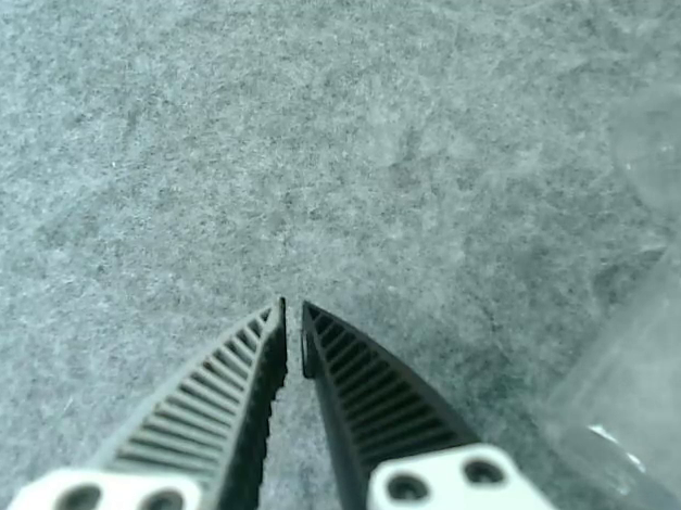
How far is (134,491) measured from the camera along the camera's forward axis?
0.070 m

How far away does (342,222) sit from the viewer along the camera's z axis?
16.2cm

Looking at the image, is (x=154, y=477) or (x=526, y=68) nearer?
(x=154, y=477)

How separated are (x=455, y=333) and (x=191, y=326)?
0.270ft

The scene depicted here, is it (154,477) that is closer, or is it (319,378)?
(154,477)

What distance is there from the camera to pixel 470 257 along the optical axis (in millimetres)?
157

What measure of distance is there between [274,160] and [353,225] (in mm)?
37

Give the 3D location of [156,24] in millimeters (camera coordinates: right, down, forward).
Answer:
(-70, -87, 188)

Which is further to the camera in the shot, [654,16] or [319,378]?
[654,16]

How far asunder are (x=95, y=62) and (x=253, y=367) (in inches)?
5.67

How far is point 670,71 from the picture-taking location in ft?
0.569

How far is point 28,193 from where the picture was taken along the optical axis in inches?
6.70

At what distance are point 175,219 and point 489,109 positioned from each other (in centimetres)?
11.4

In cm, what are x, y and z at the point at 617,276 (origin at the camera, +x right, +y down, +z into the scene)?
(8.7, 0.7, 15.3)

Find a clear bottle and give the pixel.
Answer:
(635, 366)

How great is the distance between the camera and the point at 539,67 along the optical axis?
17.6 centimetres

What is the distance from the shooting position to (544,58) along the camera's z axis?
176 millimetres

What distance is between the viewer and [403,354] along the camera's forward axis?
5.86 inches
